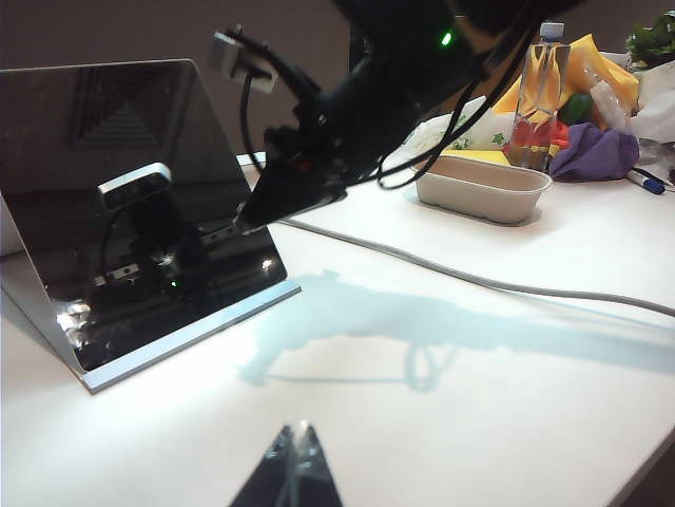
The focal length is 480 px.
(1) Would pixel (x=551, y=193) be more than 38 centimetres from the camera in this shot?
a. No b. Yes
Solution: b
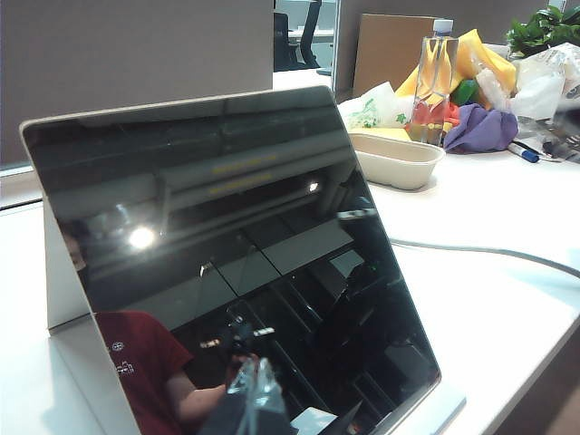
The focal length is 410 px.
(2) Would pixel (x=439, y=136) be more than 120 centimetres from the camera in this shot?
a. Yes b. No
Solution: b
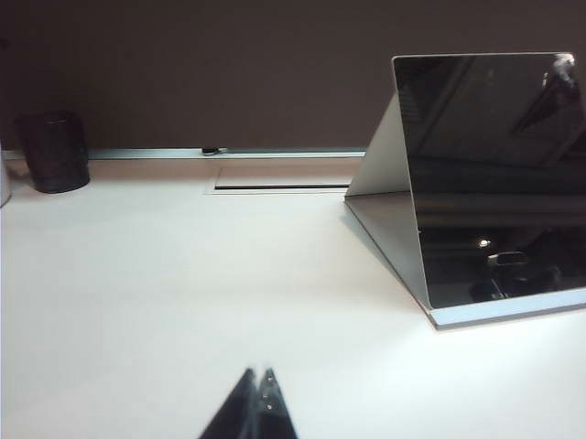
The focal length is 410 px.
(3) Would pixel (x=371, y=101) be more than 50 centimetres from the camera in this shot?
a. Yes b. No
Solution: a
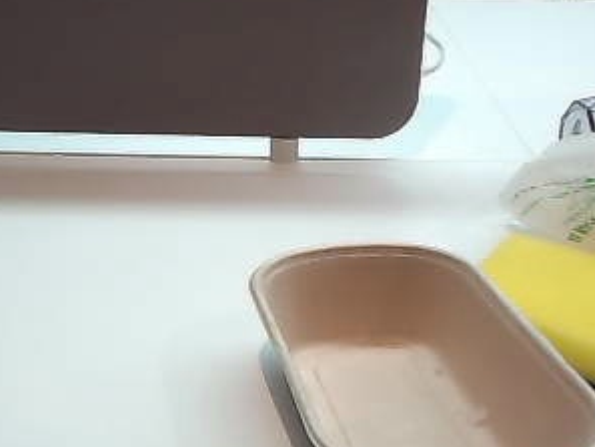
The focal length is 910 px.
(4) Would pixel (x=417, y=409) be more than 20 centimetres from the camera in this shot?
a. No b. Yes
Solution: b
